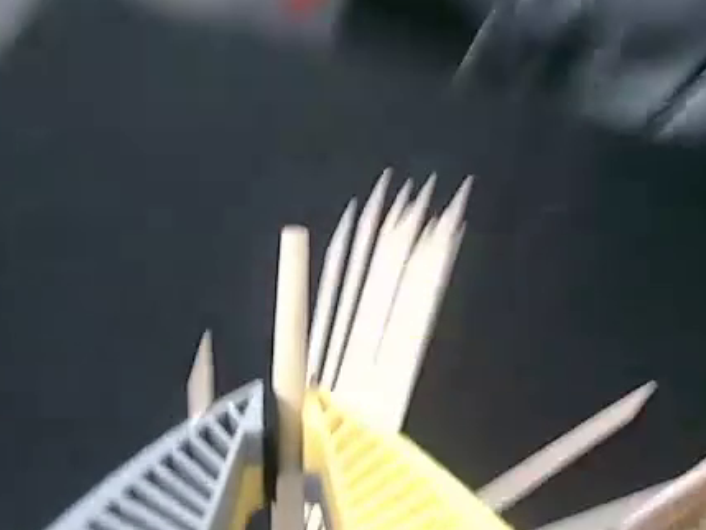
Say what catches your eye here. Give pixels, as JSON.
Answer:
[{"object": "single wooden chopstick", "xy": [290, 303]}]

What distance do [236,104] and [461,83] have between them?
0.483ft

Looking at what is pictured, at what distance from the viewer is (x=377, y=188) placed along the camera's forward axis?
0.455 m

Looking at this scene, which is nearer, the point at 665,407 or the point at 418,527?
the point at 418,527

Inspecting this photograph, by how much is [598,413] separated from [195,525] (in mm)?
331

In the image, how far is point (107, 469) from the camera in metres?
0.378

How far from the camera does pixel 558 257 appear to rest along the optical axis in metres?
0.432

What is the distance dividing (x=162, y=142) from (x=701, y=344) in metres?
0.336

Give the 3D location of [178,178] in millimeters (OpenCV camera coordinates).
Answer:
(-109, -54, 463)

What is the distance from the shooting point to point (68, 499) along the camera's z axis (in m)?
0.370

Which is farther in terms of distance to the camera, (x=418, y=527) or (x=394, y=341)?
(x=394, y=341)

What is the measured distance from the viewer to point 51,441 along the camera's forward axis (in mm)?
385

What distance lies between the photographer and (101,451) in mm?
382

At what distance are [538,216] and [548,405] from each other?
0.377ft

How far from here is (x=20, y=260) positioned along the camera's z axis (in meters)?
0.436

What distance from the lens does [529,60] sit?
50.3 centimetres

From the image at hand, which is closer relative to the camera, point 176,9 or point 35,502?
point 35,502

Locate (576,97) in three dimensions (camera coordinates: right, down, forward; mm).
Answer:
(141, -106, 486)
